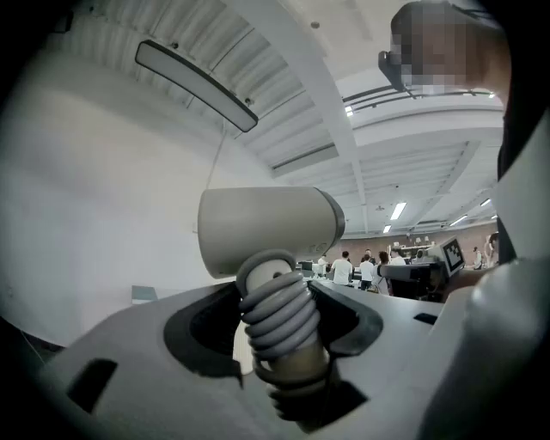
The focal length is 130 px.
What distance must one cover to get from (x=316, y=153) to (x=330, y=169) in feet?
1.711

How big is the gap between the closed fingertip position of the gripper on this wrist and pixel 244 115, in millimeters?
1261

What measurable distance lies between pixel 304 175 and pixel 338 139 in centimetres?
113.4

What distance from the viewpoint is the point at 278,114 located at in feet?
4.087

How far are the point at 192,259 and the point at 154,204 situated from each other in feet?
1.949

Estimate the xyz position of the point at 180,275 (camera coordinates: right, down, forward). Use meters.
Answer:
(-0.839, 0.503, 0.942)

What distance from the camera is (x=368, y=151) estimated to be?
1287mm

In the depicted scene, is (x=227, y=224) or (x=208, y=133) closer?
(x=227, y=224)

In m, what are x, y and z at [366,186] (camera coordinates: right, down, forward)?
(1.927, -0.689, 2.372)

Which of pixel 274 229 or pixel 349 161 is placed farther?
pixel 349 161

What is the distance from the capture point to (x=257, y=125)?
141.6 cm

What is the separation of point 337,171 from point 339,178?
0.238 m

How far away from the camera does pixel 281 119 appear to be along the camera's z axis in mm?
1313

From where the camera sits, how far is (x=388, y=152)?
1.225 metres

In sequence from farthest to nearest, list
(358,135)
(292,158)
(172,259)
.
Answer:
1. (292,158)
2. (358,135)
3. (172,259)

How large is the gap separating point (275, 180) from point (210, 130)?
1.279m

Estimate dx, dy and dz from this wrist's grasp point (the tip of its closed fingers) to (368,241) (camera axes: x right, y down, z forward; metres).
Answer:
(4.247, 0.977, 5.051)

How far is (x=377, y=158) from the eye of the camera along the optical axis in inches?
63.25

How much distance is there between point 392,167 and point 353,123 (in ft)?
3.852

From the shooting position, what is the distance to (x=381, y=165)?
1724 millimetres

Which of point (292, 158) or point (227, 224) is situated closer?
point (227, 224)

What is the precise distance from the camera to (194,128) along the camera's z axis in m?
1.147

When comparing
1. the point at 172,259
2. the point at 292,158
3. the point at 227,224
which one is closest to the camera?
the point at 227,224

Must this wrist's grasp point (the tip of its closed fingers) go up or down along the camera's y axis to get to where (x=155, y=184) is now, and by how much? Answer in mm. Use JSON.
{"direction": "up", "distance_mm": 347}

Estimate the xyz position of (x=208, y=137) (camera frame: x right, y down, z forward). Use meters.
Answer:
(-0.788, -0.954, 1.290)

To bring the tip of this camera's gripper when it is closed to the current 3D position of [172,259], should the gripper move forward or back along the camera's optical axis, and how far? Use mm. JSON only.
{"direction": "forward", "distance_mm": 804}

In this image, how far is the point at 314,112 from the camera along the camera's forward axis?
1165 mm
